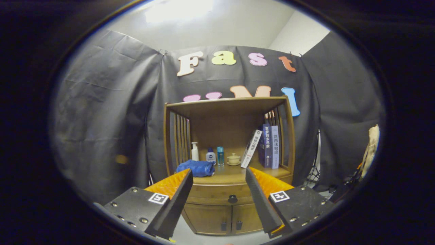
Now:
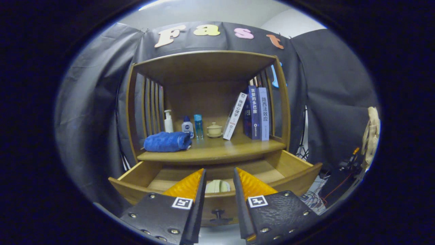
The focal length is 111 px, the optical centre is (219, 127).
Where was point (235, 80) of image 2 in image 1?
[252, 115]
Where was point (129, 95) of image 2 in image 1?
[166, 132]
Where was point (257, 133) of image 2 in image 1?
[269, 163]
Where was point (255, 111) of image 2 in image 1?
[267, 146]
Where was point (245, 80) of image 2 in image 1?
[261, 113]
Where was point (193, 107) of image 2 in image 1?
[215, 137]
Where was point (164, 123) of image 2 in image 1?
[191, 152]
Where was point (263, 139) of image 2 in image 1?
[274, 167]
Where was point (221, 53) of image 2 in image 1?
[239, 100]
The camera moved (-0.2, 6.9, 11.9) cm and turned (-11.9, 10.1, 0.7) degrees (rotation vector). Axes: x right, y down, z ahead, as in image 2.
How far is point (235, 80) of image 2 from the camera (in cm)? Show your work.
Match in image 1: (252, 115)
Lens distortion: too large to triangulate
Estimated depth ~ 62.8 cm
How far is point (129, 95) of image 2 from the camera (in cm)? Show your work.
Match in image 1: (166, 132)
Lens distortion: too large to triangulate
Estimated depth ~ 26.4 cm
